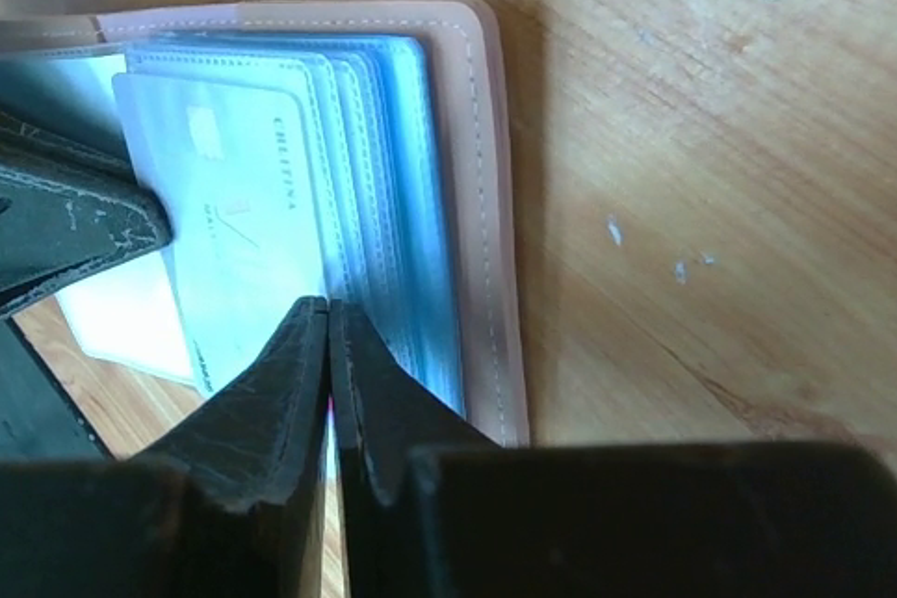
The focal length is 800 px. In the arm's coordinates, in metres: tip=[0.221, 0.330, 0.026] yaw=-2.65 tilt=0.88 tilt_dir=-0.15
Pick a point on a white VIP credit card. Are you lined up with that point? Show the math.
White VIP credit card: pixel (214, 134)
Where the gripper would land if it went straight down: (377, 284)
Gap right in the picture ≈ -0.027 m
Gap up in the picture ≈ 0.030 m
Picture right, in the arm's axes = (cos(yaw), sin(yaw)) = (cos(-2.65), sin(-2.65)) = (-0.882, -0.472)
Picture up, in the arm's axes = (-sin(yaw), cos(yaw)) = (0.472, -0.882)
Move = gap right · picture right + gap up · picture up = -0.027 · (-0.882, -0.472) + 0.030 · (0.472, -0.882) = (0.038, -0.014) m
Goal = tip + move = (0.221, 0.330) + (0.038, -0.014) = (0.259, 0.316) m
Distance to move = √(0.038² + (-0.014)²) = 0.040 m
Lined up (within 0.02 m)? 0.040 ≥ 0.02, so no
